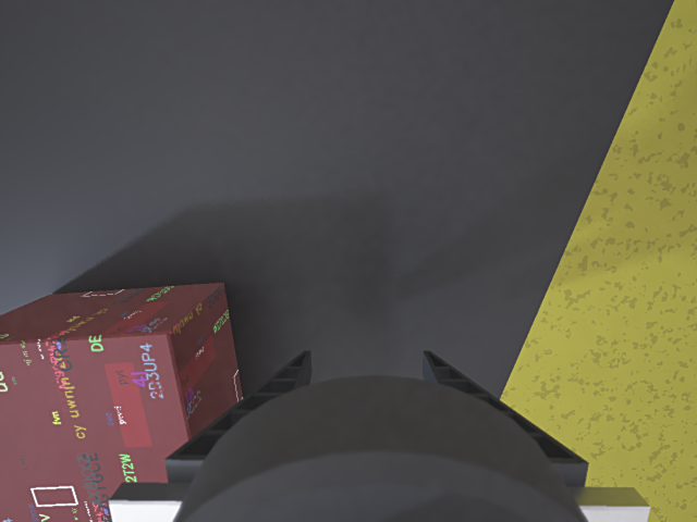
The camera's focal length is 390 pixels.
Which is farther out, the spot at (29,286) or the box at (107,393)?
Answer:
The spot at (29,286)
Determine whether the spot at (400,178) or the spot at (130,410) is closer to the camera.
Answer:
The spot at (130,410)
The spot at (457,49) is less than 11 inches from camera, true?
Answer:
Yes
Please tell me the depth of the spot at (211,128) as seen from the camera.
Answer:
6.3 inches
